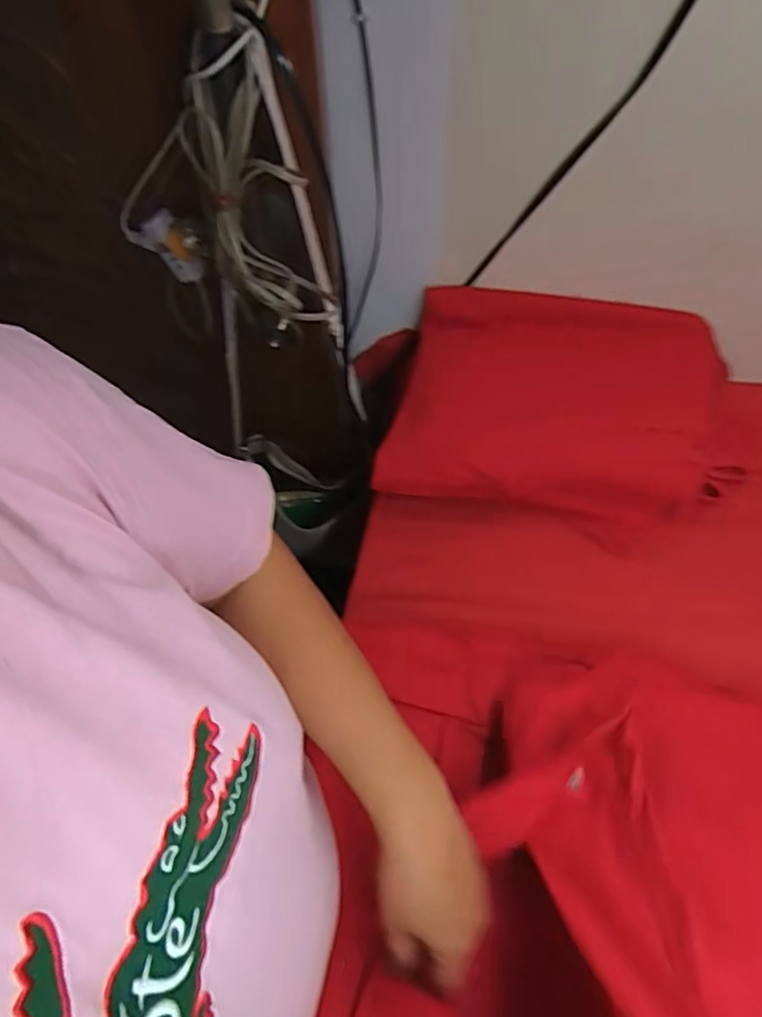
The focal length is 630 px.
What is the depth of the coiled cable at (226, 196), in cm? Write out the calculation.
Opposite edges: (243, 27), (341, 346)
Physical span ≈ 30.1 cm
Apparent span = √((341 − 243)² + (346 − 27)²) = 334 px
Distance = focal length × physical span ÷ apparent span = 630 × 30.1 ÷ 334 = 56.8 cm
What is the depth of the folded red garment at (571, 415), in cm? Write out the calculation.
Opposite edges: (405, 387), (712, 420)
Physical span ≈ 35.9 cm
Apparent span = √((712 − 405)² + (420 − 387)²) = 309 px
Distance = focal length × physical span ÷ apparent span = 630 × 35.9 ÷ 309 = 73.2 cm
